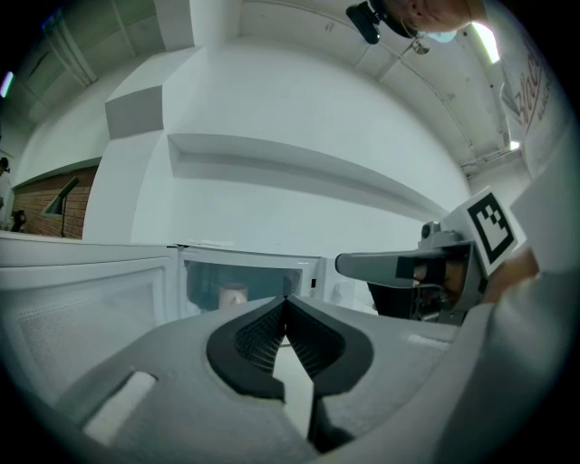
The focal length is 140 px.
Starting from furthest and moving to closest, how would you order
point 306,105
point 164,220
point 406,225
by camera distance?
1. point 406,225
2. point 306,105
3. point 164,220

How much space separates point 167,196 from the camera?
0.541 meters

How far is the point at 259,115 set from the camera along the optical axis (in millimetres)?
552

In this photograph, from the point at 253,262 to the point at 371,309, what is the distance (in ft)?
2.090

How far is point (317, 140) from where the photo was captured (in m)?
0.604

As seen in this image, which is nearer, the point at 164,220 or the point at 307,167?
the point at 164,220

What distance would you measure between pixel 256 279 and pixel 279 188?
469mm

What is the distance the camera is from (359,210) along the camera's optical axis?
81.6 centimetres

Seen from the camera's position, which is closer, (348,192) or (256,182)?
(256,182)

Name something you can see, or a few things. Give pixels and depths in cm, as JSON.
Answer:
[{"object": "cup", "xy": [232, 294], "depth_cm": 32.9}]

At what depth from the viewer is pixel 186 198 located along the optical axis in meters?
0.591

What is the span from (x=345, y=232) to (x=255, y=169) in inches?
24.76

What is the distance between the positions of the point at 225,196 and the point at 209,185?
0.343ft

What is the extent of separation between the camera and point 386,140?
0.770 meters

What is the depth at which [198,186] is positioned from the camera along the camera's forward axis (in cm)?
61.0

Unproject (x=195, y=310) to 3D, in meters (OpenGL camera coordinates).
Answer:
(-0.277, -0.241, -0.327)

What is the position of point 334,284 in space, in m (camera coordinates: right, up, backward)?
(0.115, -0.133, -0.313)

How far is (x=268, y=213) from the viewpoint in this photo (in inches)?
26.83
